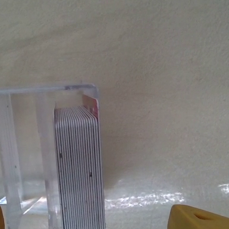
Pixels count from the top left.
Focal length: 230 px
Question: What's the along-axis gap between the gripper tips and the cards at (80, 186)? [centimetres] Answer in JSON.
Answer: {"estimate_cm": 0.9}

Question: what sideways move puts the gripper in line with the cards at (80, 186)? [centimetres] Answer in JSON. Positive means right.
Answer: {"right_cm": -0.2}

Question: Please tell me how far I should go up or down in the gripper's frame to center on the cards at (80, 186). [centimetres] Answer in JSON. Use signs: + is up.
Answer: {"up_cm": 0.7}

